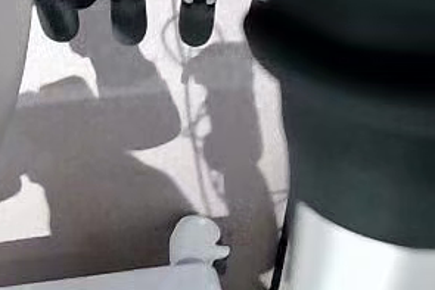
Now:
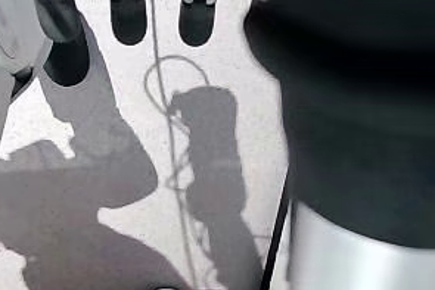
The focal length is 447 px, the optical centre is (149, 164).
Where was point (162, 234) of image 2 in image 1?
[186, 165]
